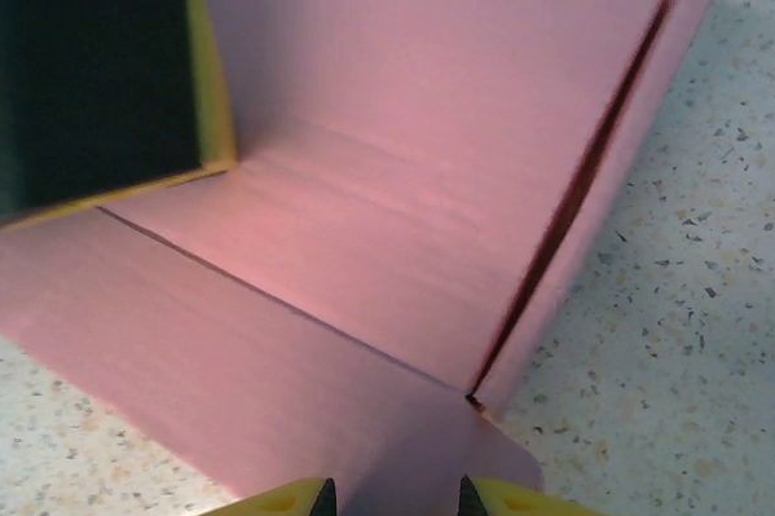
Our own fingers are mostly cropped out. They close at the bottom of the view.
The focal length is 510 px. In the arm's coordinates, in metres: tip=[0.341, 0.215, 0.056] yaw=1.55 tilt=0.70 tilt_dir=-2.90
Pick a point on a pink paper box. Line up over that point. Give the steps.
Pink paper box: at (294, 316)
Going straight down, the gripper lands at: (406, 497)
Offset right in the image ~ -0.025 m
Offset up in the image ~ 0.038 m
Image right, in the arm's axes = (cos(yaw), sin(yaw)) = (cos(1.55), sin(1.55)) = (0.021, 1.000)
Image up, in the arm's axes = (-sin(yaw), cos(yaw)) = (-1.000, 0.021)
Move = offset right * image right + offset up * image up = -0.025 * (0.021, 1.000) + 0.038 * (-1.000, 0.021) = (-0.039, -0.024) m
New position = tip + move = (0.341, 0.215) + (-0.039, -0.024) = (0.302, 0.191) m
Length of the move = sqrt((-0.039)**2 + (-0.024)**2) = 0.046 m
Lined up before moving (within 0.02 m)? 0.046 >= 0.02, so no
